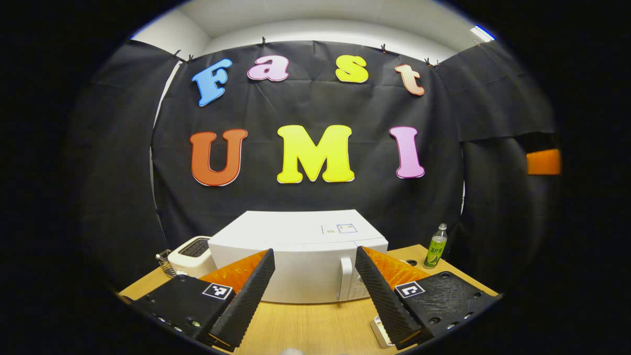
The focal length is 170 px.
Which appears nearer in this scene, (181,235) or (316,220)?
(316,220)

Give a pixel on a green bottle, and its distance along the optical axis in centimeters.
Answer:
[436, 246], 37.8 centimeters

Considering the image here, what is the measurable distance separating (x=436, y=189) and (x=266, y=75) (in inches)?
42.27

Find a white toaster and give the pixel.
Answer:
(190, 251)

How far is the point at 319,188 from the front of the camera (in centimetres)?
71.0

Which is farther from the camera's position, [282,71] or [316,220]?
[282,71]

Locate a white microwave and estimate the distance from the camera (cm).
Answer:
(297, 244), 29.2 cm

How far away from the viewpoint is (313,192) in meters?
0.708

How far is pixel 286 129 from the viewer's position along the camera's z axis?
694 mm

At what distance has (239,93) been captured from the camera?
2.149 ft

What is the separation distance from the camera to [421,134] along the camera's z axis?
0.708 m

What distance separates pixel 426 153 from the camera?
0.712 meters

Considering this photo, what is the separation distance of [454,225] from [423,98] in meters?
0.797

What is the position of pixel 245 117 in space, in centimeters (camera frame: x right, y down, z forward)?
(-31.8, -30.7, 66.7)

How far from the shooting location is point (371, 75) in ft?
2.381

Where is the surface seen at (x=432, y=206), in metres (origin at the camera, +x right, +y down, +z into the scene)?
(0.596, 0.166, 0.693)

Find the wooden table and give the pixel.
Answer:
(308, 328)

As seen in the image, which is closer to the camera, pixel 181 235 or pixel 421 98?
pixel 181 235

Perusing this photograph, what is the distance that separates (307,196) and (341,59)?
0.850m

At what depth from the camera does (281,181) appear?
68.9 cm

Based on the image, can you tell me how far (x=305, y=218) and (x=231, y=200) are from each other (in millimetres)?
403
